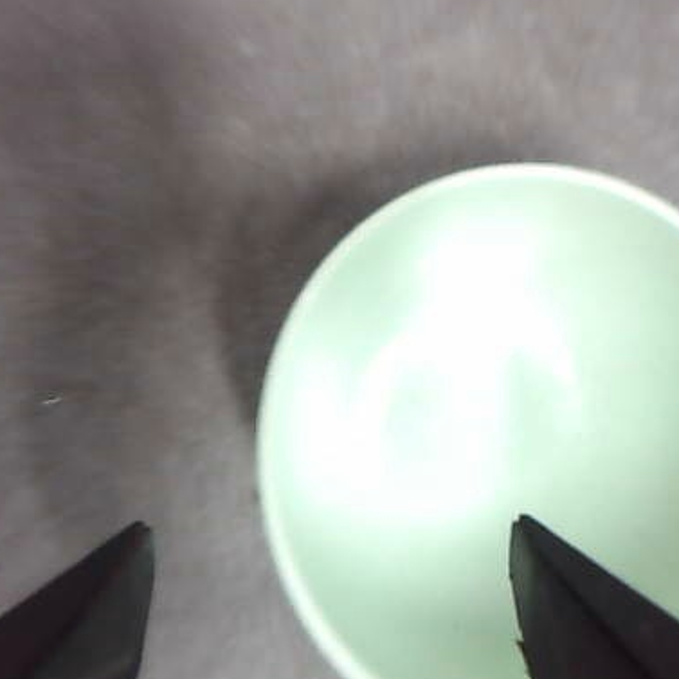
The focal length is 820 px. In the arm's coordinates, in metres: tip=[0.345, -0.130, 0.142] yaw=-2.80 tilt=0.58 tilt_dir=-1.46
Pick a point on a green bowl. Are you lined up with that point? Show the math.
Green bowl: pixel (528, 341)
Where the gripper would land: (300, 534)
Error right in the image ≈ 0.073 m
Error up in the image ≈ 0.056 m
Image right, in the arm's axes = (cos(yaw), sin(yaw)) = (cos(-2.80), sin(-2.80)) = (-0.942, -0.335)
Image up, in the arm's axes = (-sin(yaw), cos(yaw)) = (0.335, -0.942)
Move = error right · image right + error up · image up = 0.073 · (-0.942, -0.335) + 0.056 · (0.335, -0.942) = (-0.050, -0.077) m
Target = tip + move = (0.345, -0.130) + (-0.050, -0.077) = (0.295, -0.207) m
Length of the move = √((-0.050)² + (-0.077)²) = 0.092 m
Lined up (within 0.02 m)? 0.092 ≥ 0.02, so no
